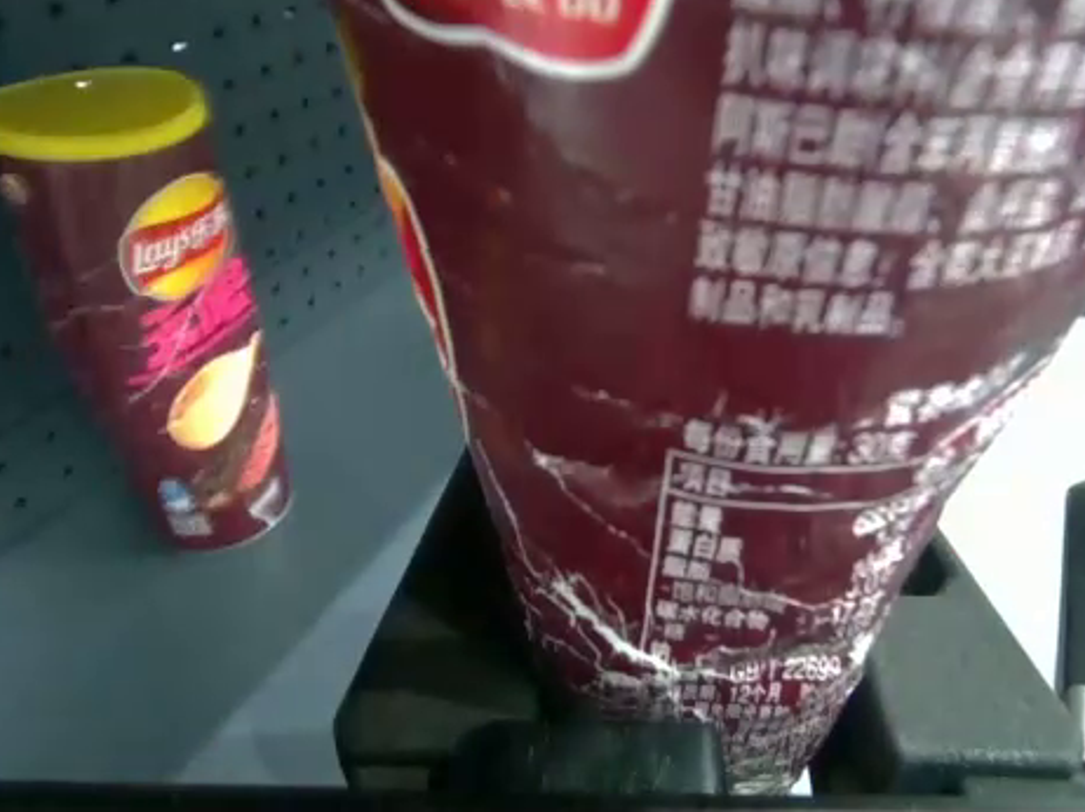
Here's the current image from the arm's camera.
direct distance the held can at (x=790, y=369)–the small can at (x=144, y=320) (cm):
29.9
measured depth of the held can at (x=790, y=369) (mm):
45
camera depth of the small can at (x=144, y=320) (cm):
28.2
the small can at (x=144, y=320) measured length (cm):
20.1
